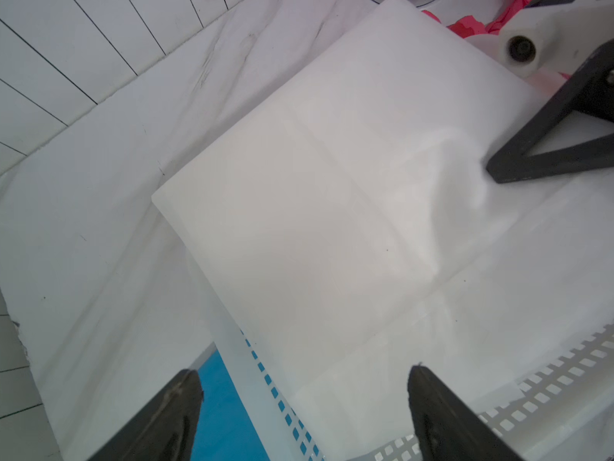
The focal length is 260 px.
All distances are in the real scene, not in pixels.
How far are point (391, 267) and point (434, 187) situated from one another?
0.053 m

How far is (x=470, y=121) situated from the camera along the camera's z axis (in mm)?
163

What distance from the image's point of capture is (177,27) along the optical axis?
39.0 cm

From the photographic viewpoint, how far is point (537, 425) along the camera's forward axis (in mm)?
192

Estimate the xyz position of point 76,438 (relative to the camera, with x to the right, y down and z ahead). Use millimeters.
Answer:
(-264, 222, 277)

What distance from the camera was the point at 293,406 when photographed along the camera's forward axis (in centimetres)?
16.4

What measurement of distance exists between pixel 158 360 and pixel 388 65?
0.359 meters

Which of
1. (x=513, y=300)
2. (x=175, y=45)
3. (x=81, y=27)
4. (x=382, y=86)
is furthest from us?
(x=175, y=45)

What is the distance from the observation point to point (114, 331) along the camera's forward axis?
0.989 feet

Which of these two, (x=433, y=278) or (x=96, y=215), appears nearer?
(x=433, y=278)

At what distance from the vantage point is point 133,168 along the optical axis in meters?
0.352

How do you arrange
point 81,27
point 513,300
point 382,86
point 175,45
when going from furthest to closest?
point 175,45
point 81,27
point 382,86
point 513,300

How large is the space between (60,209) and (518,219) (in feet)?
1.660

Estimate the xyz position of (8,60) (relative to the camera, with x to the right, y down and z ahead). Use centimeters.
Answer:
(-36.7, -19.5, 29.2)

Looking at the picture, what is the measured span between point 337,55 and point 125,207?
32.1 cm

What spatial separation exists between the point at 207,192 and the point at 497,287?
7.54 inches

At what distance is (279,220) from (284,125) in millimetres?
67

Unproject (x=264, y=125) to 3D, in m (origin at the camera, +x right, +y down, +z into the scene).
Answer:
(-0.032, -0.074, 0.192)

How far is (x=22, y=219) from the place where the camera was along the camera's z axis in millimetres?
344

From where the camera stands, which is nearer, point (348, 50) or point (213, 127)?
point (348, 50)

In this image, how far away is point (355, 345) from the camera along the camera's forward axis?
165 millimetres

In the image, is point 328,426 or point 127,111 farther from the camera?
point 127,111

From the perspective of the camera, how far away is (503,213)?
0.490 feet
